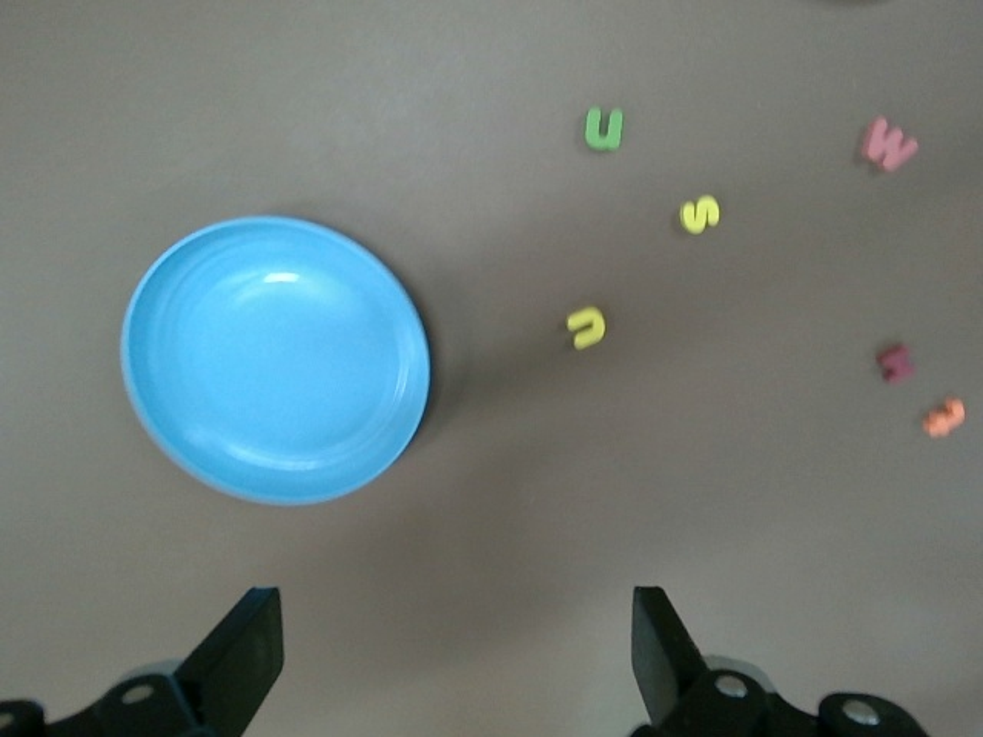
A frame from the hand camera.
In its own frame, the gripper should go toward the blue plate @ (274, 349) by 14.2 centimetres left and 5.9 centimetres up.
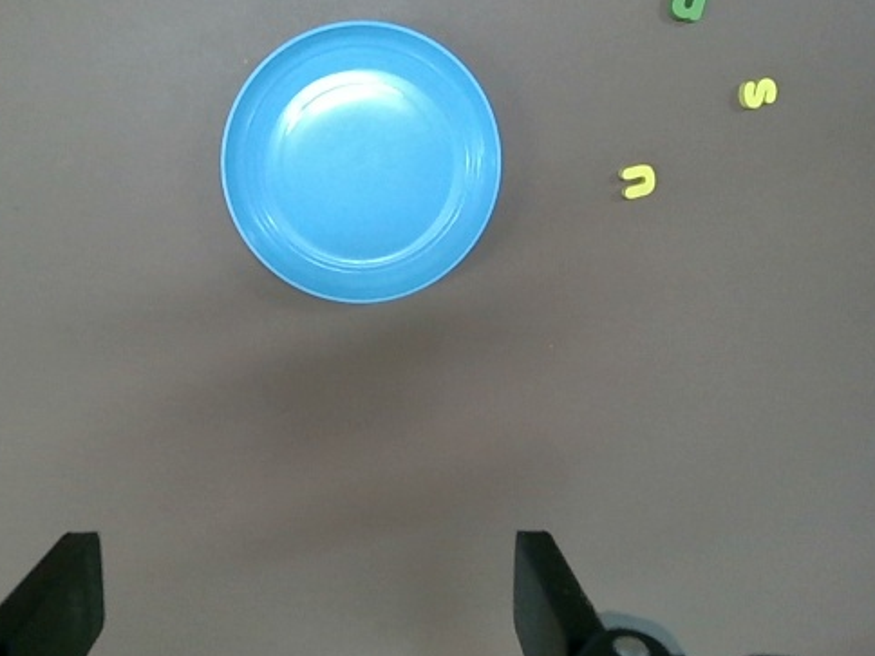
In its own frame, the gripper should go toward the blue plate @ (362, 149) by 1.5 centimetres right and 12.8 centimetres up.
